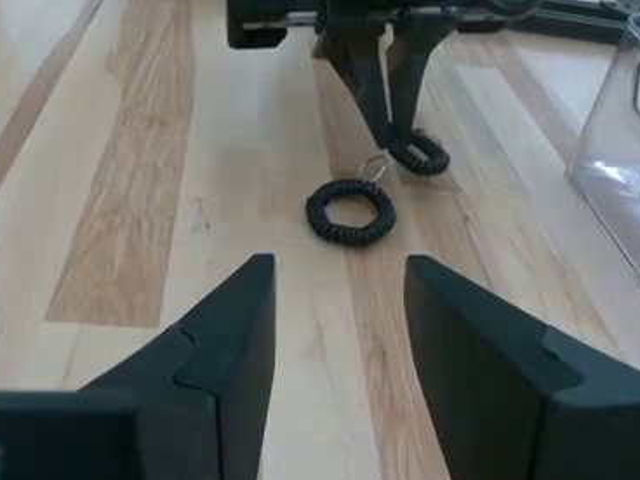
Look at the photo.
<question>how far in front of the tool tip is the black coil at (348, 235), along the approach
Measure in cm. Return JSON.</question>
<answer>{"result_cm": 16.8}</answer>
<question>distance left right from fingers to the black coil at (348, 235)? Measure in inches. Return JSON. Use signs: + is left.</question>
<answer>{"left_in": -0.7}</answer>
